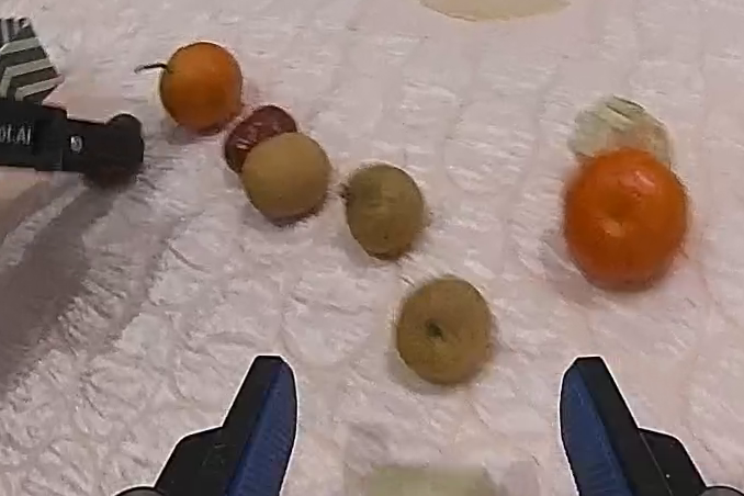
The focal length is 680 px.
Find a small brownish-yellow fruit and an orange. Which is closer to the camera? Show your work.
Small brownish-yellow fruit: at (286, 175), depth: about 20.3 cm
Orange: at (621, 200), depth: about 16.3 cm
Depths: 16.3 < 20.3
Closer to the camera: orange
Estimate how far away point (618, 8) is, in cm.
26.6
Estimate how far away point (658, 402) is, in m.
0.151
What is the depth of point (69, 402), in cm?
17.8
